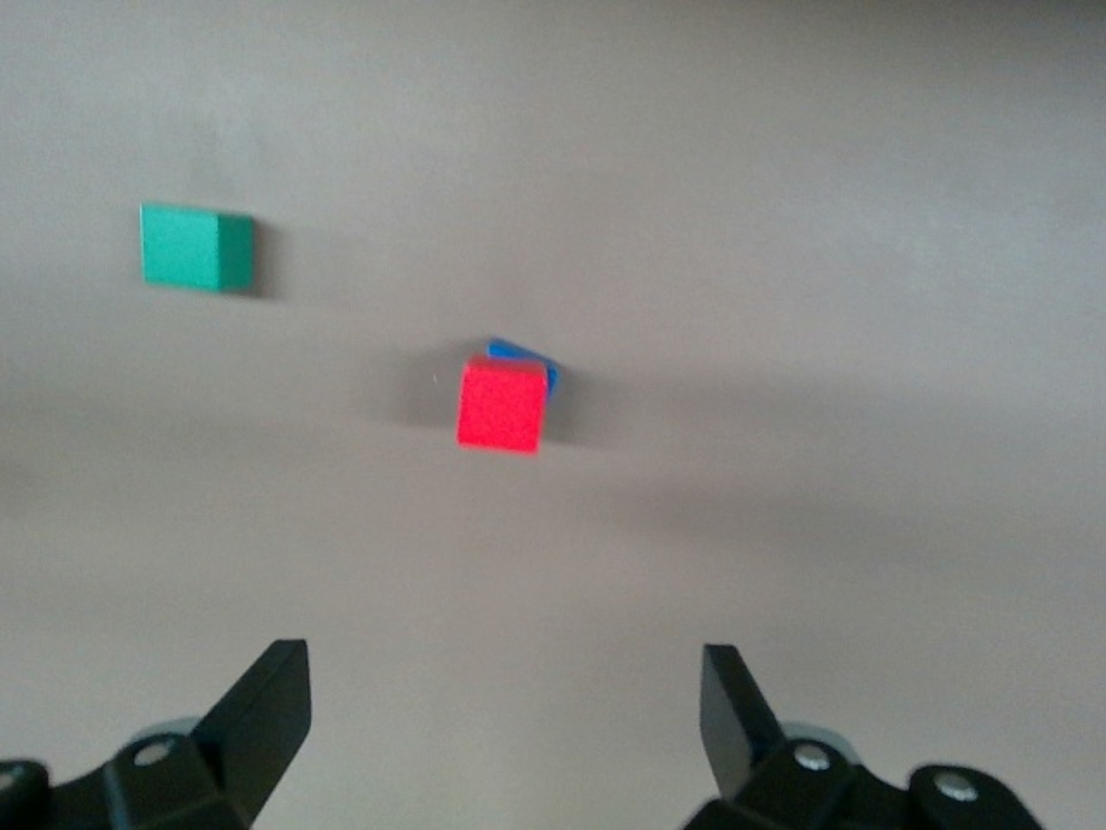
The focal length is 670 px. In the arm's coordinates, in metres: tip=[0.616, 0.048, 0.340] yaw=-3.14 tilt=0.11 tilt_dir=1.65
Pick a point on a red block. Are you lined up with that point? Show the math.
Red block: pixel (502, 410)
Where the gripper would land: (531, 420)
Error right in the image: about -0.018 m
Error up in the image: about 0.006 m
Image right, in the arm's axes = (cos(yaw), sin(yaw)) = (cos(-3.14), sin(-3.14)) = (-1.000, -0.002)
Image up, in the arm's axes = (-sin(yaw), cos(yaw)) = (0.002, -1.000)
Move = error right * image right + error up * image up = -0.018 * (-1.000, -0.002) + 0.006 * (0.002, -1.000) = (0.018, -0.006) m
New position = tip + move = (0.616, 0.048) + (0.018, -0.006) = (0.634, 0.042) m
Length of the move = sqrt(0.018^2 + (-0.006)^2) = 0.019 m
Lined up (within 0.02 m)? 0.019 < 0.02, so yes
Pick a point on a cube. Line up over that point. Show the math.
Cube: pixel (194, 249)
Where the gripper would land: (531, 420)
Error right in the image: about -0.210 m
Error up in the image: about 0.105 m
Image right, in the arm's axes = (cos(yaw), sin(yaw)) = (cos(-3.14), sin(-3.14)) = (-1.000, -0.002)
Image up, in the arm's axes = (-sin(yaw), cos(yaw)) = (0.002, -1.000)
Move = error right * image right + error up * image up = -0.210 * (-1.000, -0.002) + 0.105 * (0.002, -1.000) = (0.210, -0.105) m
New position = tip + move = (0.616, 0.048) + (0.210, -0.105) = (0.826, -0.057) m
Length of the move = sqrt(0.210^2 + (-0.105)^2) = 0.235 m
Already lined up (within 0.02 m)? 0.235 >= 0.02, so no
